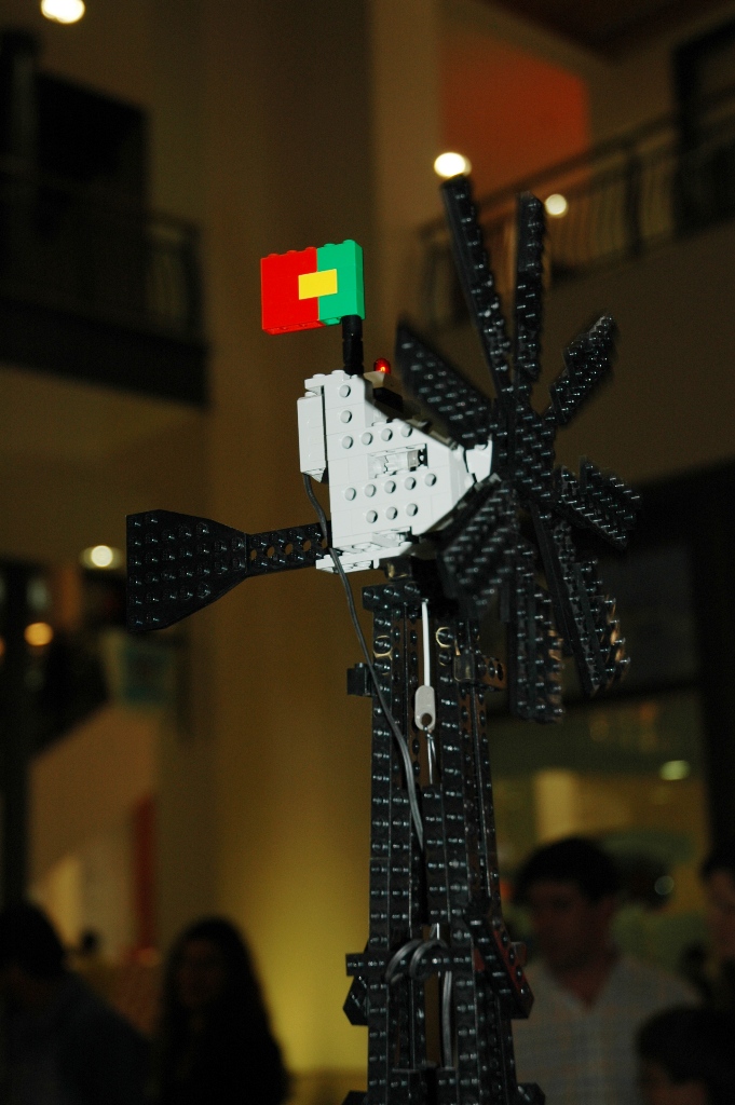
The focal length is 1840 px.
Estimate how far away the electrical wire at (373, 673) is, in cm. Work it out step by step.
Endpoints: (308, 475), (422, 834)
Actual size ≈ 13.7 cm
Apparent size = √((422 − 308)² + (834 − 475)²) = 377 px
Depth = focal length × actual size / apparent size = 1840 × 13.7 / 377 = 66.9 cm
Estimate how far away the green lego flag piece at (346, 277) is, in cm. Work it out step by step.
Endpoints: (332, 243), (335, 324)
Actual size ≈ 3.2 cm
Apparent size = √((335 − 332)² + (324 − 243)²) = 81 px
Depth = focal length × actual size / apparent size = 1840 × 3.2 / 81 = 72.7 cm
